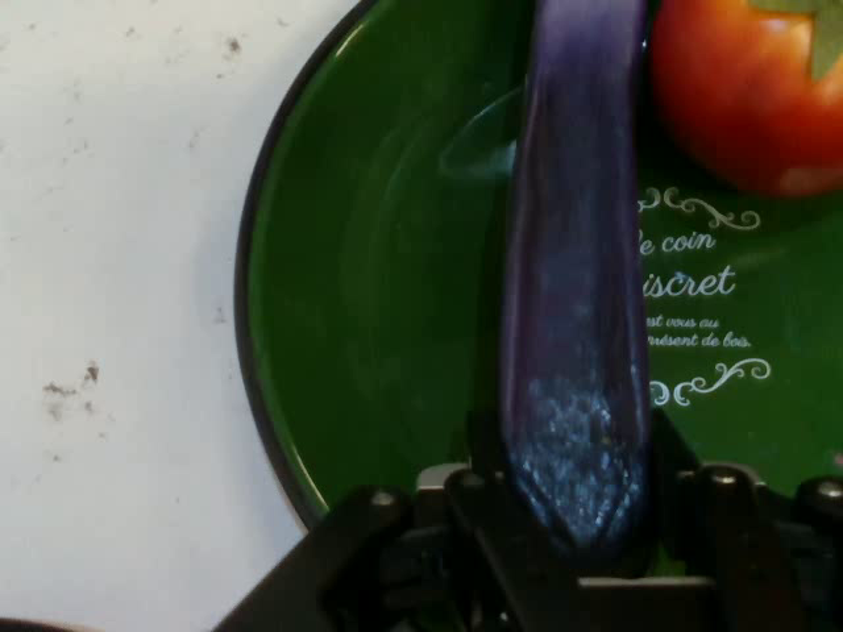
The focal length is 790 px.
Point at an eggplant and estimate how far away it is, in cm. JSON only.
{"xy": [576, 303], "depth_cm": 18.1}
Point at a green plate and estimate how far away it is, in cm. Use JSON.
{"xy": [382, 303], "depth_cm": 23.0}
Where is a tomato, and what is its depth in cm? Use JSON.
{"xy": [751, 86], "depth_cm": 18.8}
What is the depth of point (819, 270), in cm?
22.9
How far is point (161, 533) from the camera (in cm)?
22.1
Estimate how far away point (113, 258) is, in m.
0.245
